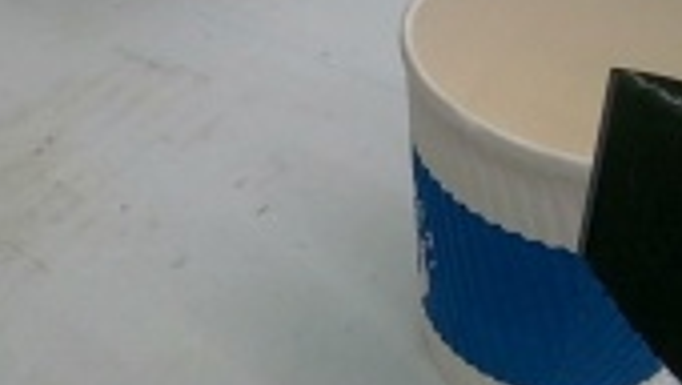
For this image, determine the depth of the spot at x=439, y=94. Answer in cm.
Approx. 16.3 cm.
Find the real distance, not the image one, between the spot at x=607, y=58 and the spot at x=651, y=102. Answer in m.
Approx. 0.118 m.
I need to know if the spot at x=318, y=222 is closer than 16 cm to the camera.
No.
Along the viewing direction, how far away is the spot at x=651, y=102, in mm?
Approx. 101 mm.
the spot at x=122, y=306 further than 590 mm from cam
No.
